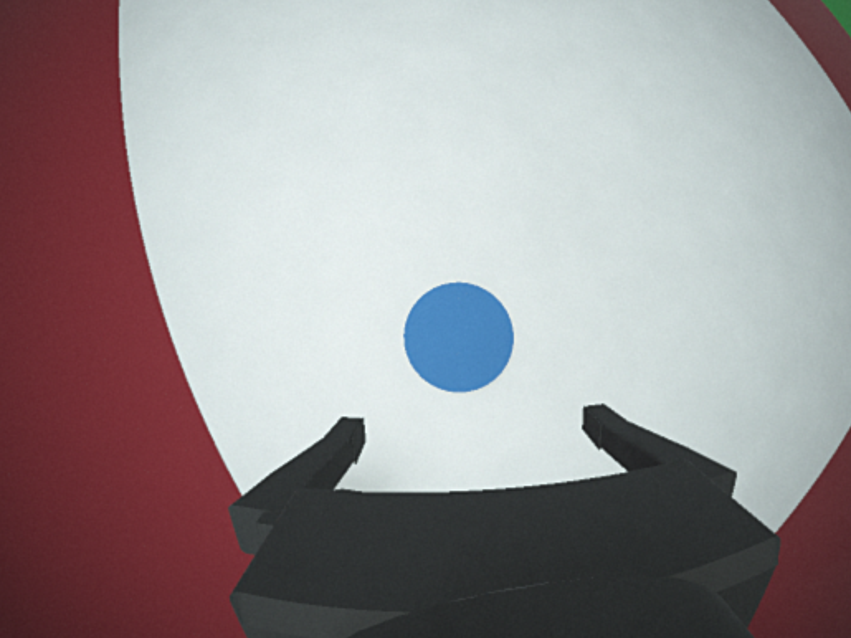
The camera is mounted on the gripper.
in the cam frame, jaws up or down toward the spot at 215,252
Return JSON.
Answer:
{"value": "up"}
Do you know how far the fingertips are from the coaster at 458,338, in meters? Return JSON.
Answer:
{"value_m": 0.166}
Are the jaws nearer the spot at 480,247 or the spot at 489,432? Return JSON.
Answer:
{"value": "spot at 489,432"}
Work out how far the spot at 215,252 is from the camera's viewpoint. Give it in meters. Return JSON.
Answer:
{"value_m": 0.321}
